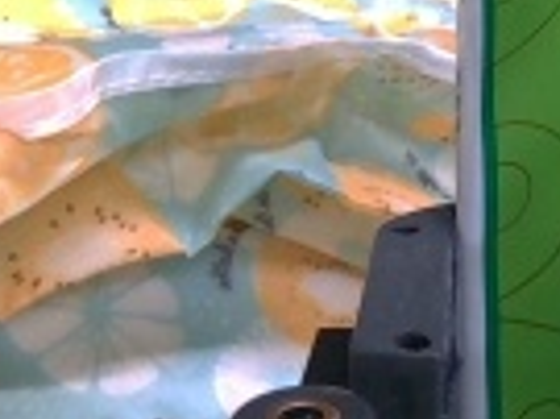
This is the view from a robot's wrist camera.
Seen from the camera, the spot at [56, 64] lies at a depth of 17.8 cm.
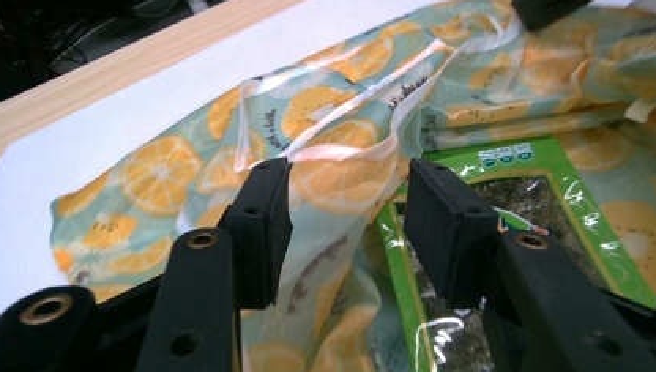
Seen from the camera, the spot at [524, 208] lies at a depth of 17.2 cm.
